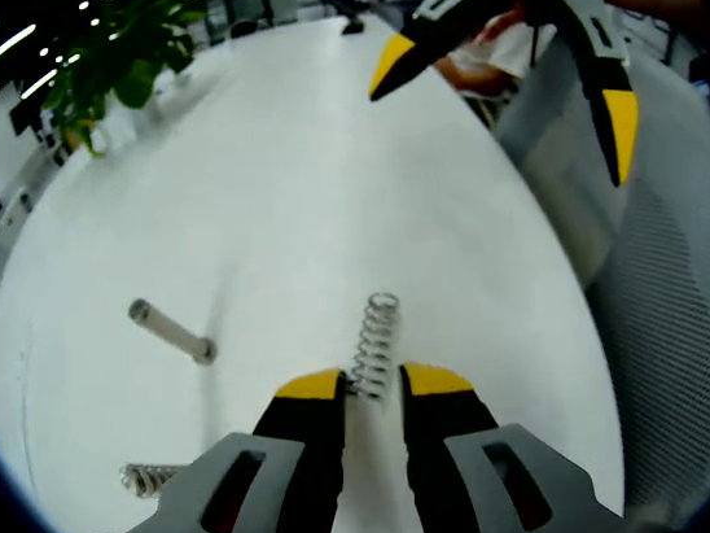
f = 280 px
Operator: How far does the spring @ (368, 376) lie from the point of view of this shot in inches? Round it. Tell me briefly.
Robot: Estimated at 5 inches.
